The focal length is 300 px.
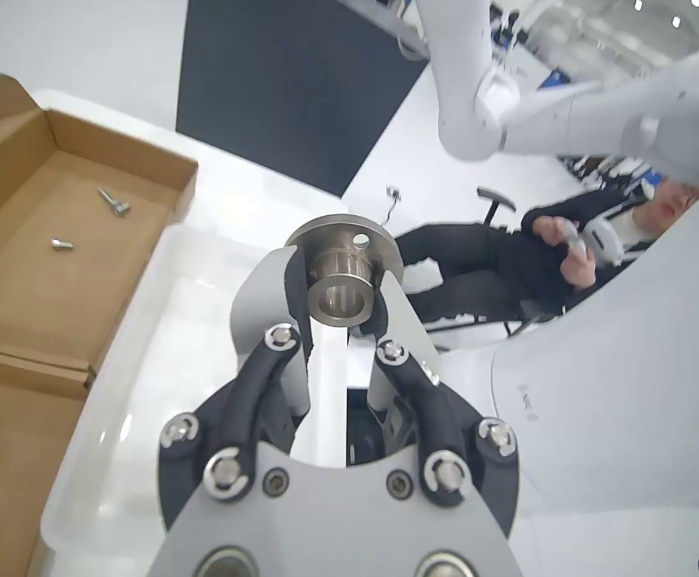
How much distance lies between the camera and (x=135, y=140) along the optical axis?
38.6cm

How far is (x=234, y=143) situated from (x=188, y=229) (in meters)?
0.99

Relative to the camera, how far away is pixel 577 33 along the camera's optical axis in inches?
197.92

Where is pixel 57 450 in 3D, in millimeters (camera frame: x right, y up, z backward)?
(-276, -154, -249)

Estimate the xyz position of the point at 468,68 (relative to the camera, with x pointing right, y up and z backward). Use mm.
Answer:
(162, 298, -381)

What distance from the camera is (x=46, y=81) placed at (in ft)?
3.97

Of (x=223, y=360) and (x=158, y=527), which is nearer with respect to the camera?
(x=158, y=527)

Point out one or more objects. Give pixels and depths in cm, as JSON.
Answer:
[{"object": "flanged metal hub", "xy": [329, 270], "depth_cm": 12.1}]

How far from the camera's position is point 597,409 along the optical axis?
0.28 meters

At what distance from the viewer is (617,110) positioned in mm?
323

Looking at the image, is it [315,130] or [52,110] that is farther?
[315,130]

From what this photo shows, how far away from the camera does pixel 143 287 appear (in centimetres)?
27.6

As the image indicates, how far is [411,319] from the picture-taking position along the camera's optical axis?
0.11 m

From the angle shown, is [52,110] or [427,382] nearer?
[427,382]

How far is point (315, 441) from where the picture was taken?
14.79 inches

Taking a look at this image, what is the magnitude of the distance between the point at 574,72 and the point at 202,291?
8.03m

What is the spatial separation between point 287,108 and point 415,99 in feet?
10.58

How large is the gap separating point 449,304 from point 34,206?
1134 millimetres
